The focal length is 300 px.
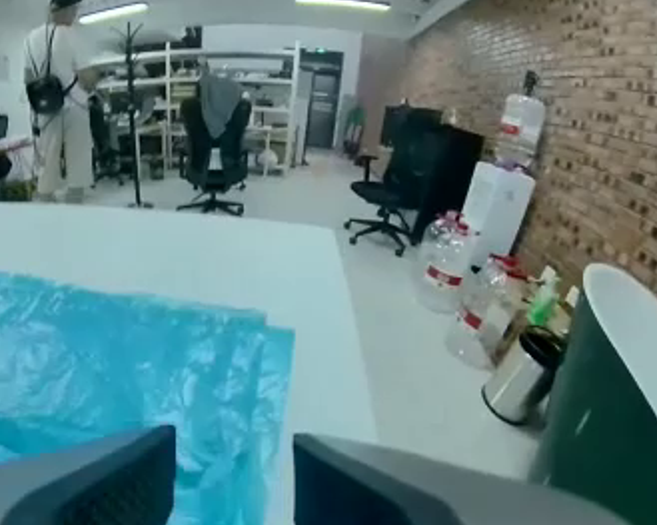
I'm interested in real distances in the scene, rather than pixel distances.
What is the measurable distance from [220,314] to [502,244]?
2030 millimetres

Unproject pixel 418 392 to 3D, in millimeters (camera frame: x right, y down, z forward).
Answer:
(376, 503, 1166)

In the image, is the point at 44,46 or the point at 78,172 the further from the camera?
the point at 78,172

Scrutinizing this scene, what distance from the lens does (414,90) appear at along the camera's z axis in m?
3.945

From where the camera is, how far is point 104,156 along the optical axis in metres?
2.966

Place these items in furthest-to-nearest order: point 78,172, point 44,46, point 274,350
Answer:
1. point 78,172
2. point 44,46
3. point 274,350

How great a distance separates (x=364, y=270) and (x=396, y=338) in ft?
2.221

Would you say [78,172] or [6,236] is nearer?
[6,236]

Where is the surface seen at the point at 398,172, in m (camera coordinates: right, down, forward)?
(0.584, -0.727, 2.510)

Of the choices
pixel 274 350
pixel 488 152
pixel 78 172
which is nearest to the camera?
pixel 274 350

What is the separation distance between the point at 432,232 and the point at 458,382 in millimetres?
913

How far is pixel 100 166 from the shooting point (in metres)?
3.093

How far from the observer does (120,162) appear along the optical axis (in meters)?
3.457

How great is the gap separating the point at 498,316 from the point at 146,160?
14.598 feet

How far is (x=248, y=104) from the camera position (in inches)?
78.72

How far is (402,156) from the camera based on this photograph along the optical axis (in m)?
2.523

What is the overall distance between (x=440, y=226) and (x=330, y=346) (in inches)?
69.34

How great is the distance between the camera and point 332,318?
25.6cm

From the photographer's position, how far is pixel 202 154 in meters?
2.011

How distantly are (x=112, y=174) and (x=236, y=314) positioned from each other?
4.448 metres

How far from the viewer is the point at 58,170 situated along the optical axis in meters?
1.671

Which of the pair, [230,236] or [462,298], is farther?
[462,298]

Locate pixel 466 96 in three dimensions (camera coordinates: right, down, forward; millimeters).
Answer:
(1344, -1523, 2695)
